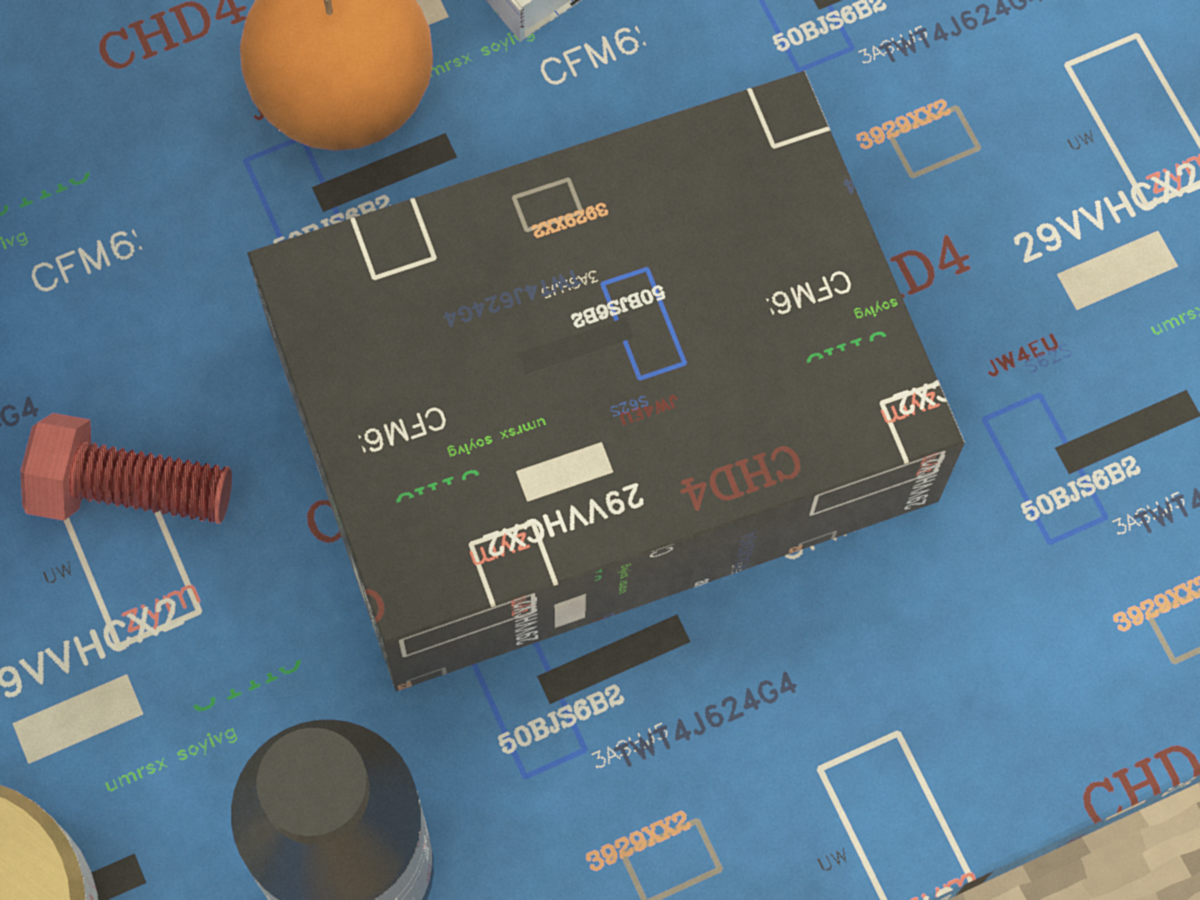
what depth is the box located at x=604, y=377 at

0.845 m.

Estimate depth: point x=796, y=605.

0.888 m.

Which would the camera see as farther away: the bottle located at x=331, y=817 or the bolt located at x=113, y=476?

The bolt.

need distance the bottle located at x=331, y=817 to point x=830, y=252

0.260 m.

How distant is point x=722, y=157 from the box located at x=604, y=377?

0.086 m.

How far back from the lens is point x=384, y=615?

0.819 m.

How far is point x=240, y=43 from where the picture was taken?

0.913 m.

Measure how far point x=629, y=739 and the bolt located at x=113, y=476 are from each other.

0.191 m.

